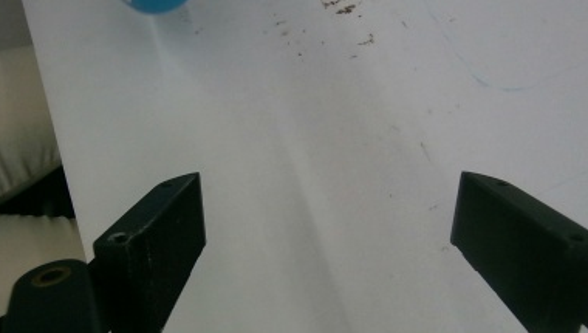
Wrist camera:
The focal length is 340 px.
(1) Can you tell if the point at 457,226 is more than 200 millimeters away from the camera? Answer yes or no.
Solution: no
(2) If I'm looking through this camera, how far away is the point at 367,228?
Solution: 220 millimeters
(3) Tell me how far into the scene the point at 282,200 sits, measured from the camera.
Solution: 226 millimeters
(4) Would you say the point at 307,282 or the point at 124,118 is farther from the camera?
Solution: the point at 124,118
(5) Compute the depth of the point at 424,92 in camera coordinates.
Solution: 249 millimeters
